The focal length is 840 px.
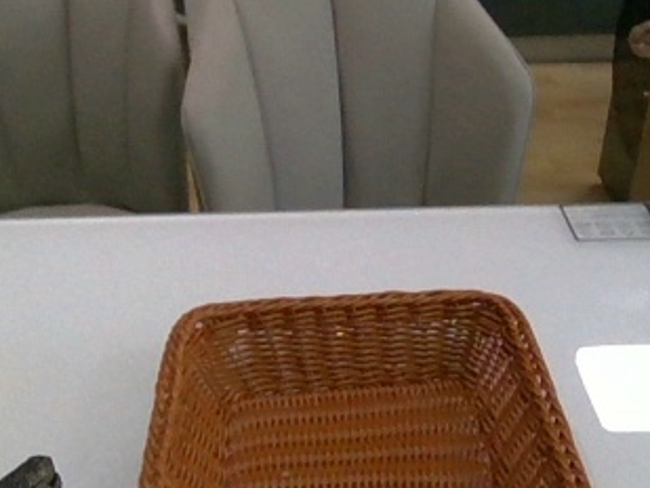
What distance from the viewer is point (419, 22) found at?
1145mm

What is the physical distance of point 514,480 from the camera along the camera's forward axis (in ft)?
1.656

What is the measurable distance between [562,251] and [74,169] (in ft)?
3.125

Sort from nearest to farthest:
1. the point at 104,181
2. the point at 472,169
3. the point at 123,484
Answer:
the point at 123,484 < the point at 472,169 < the point at 104,181

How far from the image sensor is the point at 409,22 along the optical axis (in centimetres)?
114.6

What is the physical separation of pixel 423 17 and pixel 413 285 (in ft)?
1.702

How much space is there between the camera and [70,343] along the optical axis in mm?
687

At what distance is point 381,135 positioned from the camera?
46.94 inches

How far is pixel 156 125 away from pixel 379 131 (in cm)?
37.0

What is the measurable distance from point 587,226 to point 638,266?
75 mm

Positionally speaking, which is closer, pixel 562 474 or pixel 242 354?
pixel 562 474

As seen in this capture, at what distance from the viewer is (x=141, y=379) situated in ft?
2.104

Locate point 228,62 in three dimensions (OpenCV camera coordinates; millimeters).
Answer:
(-123, -232, 1089)

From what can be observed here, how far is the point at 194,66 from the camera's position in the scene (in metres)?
1.075

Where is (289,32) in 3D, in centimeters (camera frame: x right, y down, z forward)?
(-4.8, -28.3, 114.4)

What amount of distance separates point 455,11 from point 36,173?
0.788m

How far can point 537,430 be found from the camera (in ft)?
1.617

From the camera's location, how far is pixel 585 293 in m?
0.744

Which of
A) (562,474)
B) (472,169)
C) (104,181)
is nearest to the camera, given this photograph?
(562,474)

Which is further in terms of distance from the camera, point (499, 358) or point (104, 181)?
point (104, 181)

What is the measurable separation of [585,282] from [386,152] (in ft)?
1.620

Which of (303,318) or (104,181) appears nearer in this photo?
(303,318)

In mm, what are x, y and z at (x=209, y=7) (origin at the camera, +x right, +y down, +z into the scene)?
(-153, -312, 1131)
